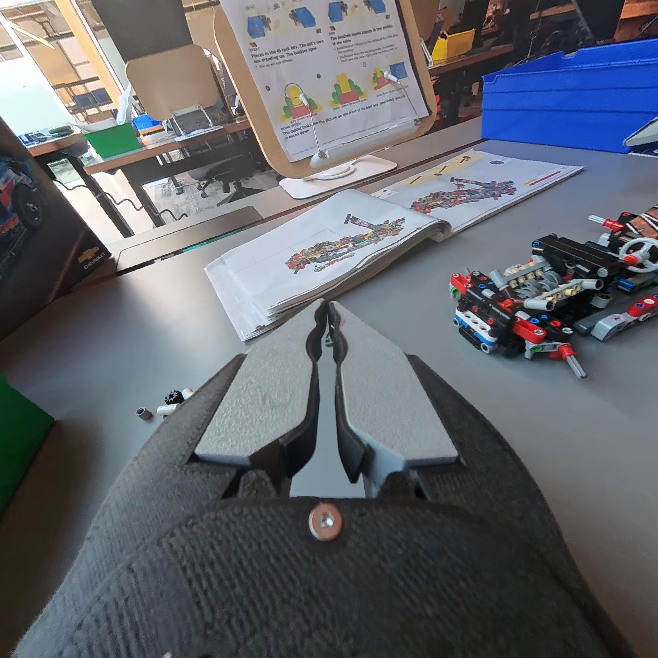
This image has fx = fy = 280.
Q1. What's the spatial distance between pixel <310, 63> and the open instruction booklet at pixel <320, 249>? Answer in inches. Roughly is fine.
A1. 12 in

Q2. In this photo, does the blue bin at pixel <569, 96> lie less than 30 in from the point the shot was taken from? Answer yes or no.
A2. Yes

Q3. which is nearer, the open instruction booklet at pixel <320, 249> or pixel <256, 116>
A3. The open instruction booklet at pixel <320, 249>

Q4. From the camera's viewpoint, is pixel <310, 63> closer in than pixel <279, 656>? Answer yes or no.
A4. No

